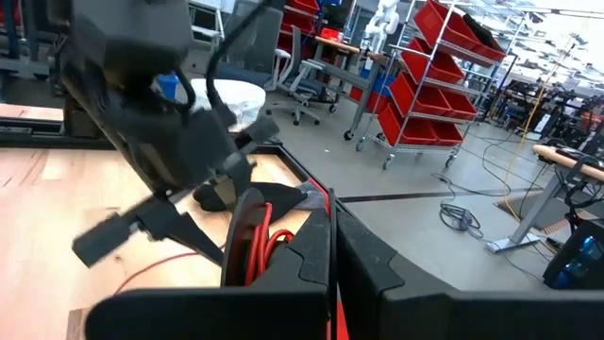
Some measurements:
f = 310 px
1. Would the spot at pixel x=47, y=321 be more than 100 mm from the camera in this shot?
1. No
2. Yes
2
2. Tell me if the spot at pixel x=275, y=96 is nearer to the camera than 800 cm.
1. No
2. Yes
2
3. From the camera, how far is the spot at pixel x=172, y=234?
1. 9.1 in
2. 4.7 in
1
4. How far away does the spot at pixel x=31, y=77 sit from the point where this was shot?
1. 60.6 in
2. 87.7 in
2
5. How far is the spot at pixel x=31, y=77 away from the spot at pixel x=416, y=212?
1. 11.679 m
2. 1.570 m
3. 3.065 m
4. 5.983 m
3
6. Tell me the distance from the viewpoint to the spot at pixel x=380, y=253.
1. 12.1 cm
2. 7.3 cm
2
